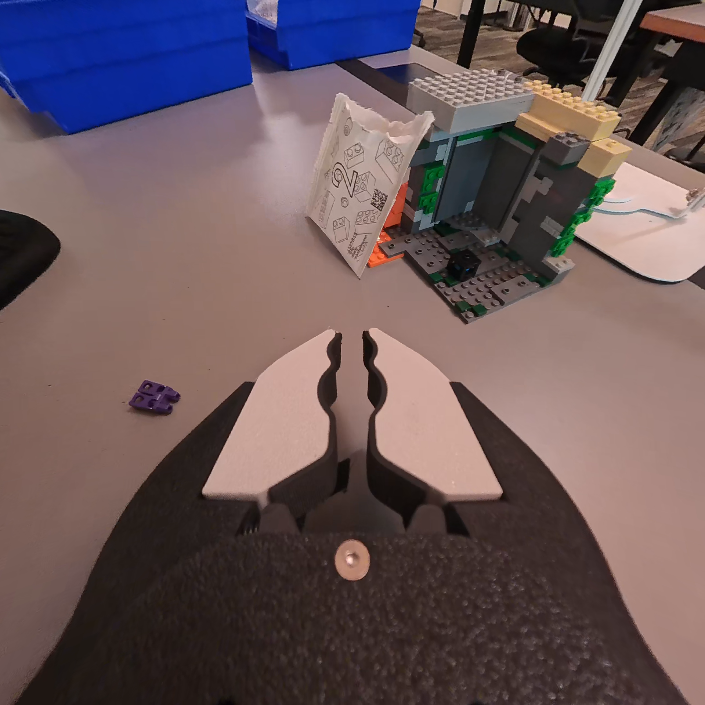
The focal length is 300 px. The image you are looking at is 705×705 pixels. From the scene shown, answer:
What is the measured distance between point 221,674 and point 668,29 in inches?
69.62

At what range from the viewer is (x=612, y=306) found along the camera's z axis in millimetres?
220

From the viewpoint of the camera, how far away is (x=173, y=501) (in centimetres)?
6.2

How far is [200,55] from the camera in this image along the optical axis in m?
0.386

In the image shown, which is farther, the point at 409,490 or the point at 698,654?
the point at 698,654

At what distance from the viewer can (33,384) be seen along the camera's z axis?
175mm

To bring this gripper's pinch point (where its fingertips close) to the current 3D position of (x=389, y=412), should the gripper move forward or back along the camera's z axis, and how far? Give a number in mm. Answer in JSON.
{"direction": "back", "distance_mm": 60}

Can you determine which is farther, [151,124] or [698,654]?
[151,124]

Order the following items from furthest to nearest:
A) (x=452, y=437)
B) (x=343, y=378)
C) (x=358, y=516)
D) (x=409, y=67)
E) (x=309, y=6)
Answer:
1. (x=409, y=67)
2. (x=309, y=6)
3. (x=343, y=378)
4. (x=358, y=516)
5. (x=452, y=437)

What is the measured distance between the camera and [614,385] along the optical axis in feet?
0.602

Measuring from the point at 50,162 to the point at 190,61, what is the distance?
0.219 m

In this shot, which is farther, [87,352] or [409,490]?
[87,352]

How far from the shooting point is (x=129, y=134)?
1.159 feet

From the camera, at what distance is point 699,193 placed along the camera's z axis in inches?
10.15

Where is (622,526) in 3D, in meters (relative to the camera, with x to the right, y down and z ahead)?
(0.129, 0.083, 0.142)

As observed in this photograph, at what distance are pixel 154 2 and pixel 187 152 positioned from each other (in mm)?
165

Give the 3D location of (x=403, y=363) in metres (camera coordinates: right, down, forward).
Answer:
(0.018, 0.004, 0.104)

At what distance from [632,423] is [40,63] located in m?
0.597

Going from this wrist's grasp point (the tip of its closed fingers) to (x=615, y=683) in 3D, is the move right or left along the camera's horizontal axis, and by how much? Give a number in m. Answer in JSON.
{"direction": "right", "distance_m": 0.034}

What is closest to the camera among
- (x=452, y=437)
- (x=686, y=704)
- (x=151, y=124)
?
(x=686, y=704)

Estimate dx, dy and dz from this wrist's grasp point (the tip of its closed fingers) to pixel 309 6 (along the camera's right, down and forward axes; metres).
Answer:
(-0.064, -0.506, 0.295)

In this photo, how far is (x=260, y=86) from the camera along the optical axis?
451mm

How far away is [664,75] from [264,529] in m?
1.793

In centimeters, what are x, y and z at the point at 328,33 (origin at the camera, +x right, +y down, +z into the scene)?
(-4.0, -51.7, 48.0)

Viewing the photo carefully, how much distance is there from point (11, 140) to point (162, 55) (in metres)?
0.200

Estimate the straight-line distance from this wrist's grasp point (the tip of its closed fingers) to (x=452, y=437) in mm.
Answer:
78

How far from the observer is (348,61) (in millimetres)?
527
